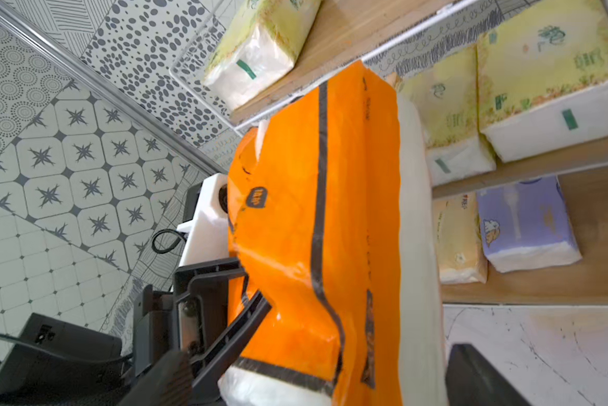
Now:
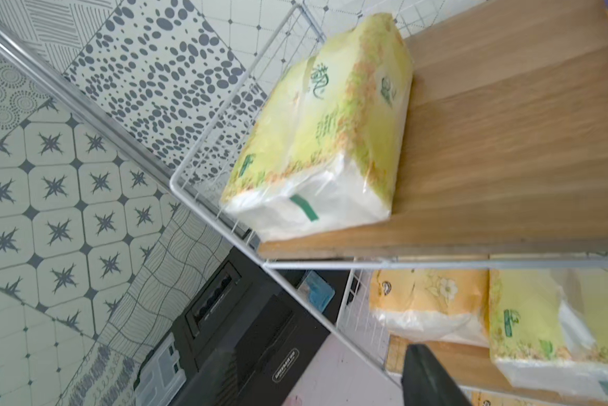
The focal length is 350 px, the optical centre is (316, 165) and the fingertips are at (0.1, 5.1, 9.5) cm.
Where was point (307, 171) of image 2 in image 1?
[243, 43]
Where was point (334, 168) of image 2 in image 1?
[256, 36]
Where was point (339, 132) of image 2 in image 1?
[257, 16]
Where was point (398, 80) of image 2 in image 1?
out of view
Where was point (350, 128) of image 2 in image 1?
[262, 12]
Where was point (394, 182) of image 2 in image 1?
[299, 49]
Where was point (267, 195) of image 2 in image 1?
[224, 65]
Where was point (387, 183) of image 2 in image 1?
[290, 46]
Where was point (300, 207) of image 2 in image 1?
[243, 69]
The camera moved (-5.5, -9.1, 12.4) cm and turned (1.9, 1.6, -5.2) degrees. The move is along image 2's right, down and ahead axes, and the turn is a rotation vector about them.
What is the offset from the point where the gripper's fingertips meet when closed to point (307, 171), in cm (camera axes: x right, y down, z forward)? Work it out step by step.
Same point in image 1: (243, 43)
Lens distortion: small, but non-square pixels can throw off triangulation
Depth by eye ≈ 16.1 cm
Right of the camera = (x - centre x) · depth / focal length = (307 - 316) · 16.1 / 350 = -0.4 cm
Down from the camera = (y - centre y) · depth / focal length = (171 - 165) · 16.1 / 350 = 0.3 cm
Offset = (right, down, depth) - fingertips = (-0.4, 0.3, 16.1) - (0.1, 5.1, 9.5) = (-0.5, -4.8, 6.6) cm
If I closed now, would that point be between the fingertips? no
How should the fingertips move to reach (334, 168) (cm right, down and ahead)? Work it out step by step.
Same point in image 1: (256, 36)
Lens distortion: small, but non-square pixels can throw off triangulation
Depth by eye ≈ 15.3 cm
Right of the camera = (x - centre x) · depth / focal length = (334 - 316) · 15.3 / 350 = 0.8 cm
Down from the camera = (y - centre y) · depth / focal length = (168 - 165) · 15.3 / 350 = 0.1 cm
Offset = (right, down, depth) - fingertips = (0.8, 0.1, 15.3) - (0.1, 5.1, 9.5) = (0.7, -5.0, 5.8) cm
If I closed now, would that point be between the fingertips? no
